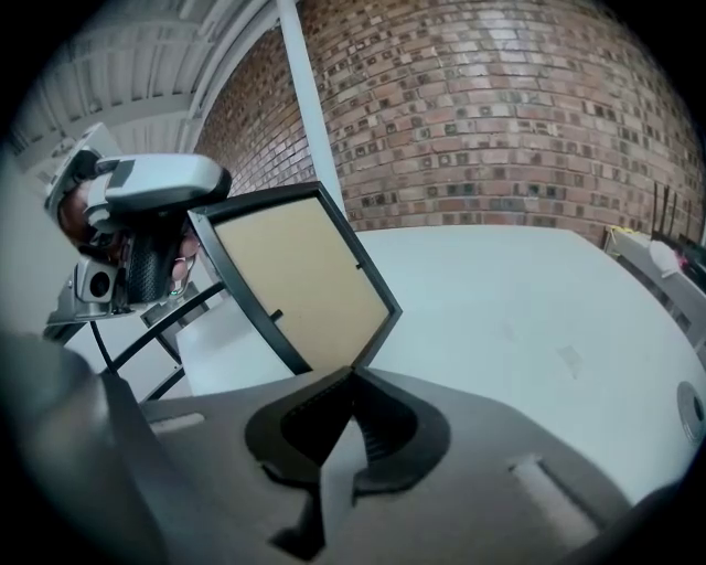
A string stretched from point (480, 311) to point (398, 358) would measure 10.3 centimetres.
By my estimate, point (382, 285) is 17.2 centimetres from the camera.
Along the camera's viewing axis, point (419, 354) is 13.2 centimetres out.
The offset in depth of point (397, 238) relative to point (436, 320) is 25.5 centimetres.
